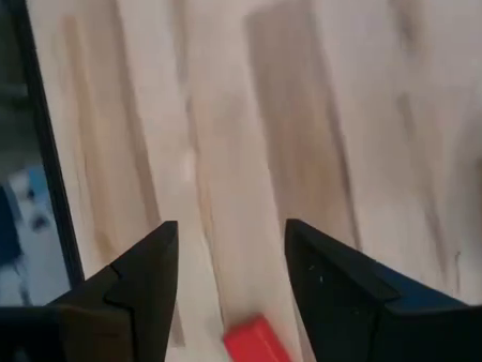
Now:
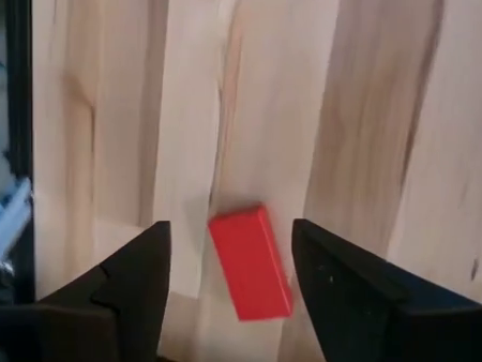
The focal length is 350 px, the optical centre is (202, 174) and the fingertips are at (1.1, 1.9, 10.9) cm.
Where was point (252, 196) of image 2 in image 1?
[252, 309]
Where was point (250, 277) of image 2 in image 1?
out of view
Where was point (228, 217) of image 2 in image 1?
[239, 331]
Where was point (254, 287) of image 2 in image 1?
out of view
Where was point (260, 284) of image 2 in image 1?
out of view
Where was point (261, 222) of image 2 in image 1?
[263, 333]
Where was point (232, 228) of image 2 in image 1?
[244, 341]
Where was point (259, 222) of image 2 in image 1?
[262, 333]
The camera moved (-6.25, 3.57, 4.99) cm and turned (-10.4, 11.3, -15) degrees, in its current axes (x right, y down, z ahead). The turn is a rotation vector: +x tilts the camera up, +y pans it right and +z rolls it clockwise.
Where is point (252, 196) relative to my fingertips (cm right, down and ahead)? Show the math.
Same point in image 1: (252, 309)
Lens distortion: small
Corrected for the turn = (252, 309) rotated by (10.4, -11.3, 15) degrees = (156, 240)
Disparity in x = 156 - 252 = -96 px
Pixels from centre = 156 - 202 = -46 px
Depth = (focal length * move right - pixels from centre * move ahead) / disparity = (350 * (-6.25) - (-46) * 4.99) / (-96) = (-2187.5 - (-229.54)) / (-96) = -1957.96 / (-96) = 20.4 cm
Right of the camera = (x - centre x) * depth / focal length = (252 - 202) * 20.4 / 350 = 2.9 cm
Down from the camera = (y - centre y) * depth / focal length = (196 - 174) * 20.4 / 350 = 1.3 cm
Offset = (right, down, depth) - fingertips = (2.9, 1.3, 20.4) - (1.1, 1.9, 10.9) = (1.8, -0.6, 9.5) cm
Between the fingers? no
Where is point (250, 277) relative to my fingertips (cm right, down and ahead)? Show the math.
Same point in image 1: out of view, so can't triangulate
Depth ~ 19.6 cm
Right of the camera = (x - centre x) * depth / focal length = (250 - 202) * 19.6 / 350 = 2.7 cm
Down from the camera = (y - centre y) * depth / focal length = (277 - 174) * 19.6 / 350 = 5.8 cm
Offset = (right, down, depth) - fingertips = (2.7, 5.8, 19.6) - (1.1, 1.9, 10.9) = (1.6, 3.9, 8.7) cm
Between the fingers? no
